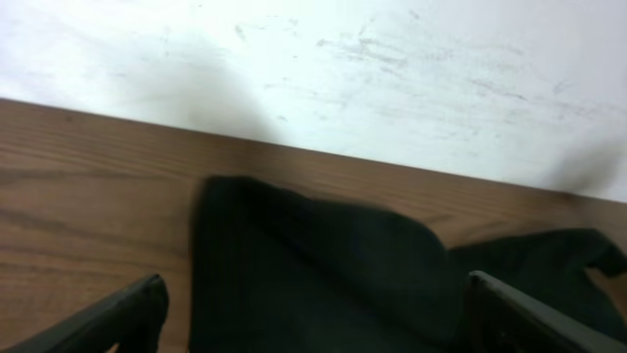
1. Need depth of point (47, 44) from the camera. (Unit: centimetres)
Approximately 27 centimetres.
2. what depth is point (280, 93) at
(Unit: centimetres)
It's about 32 centimetres away.
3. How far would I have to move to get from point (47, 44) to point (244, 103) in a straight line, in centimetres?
17 centimetres
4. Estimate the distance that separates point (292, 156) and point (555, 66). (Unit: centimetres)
That's roughly 28 centimetres.
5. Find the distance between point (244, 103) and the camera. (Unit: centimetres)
The depth is 33 centimetres.
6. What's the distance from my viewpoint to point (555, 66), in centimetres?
It's roughly 30 centimetres from the lens.
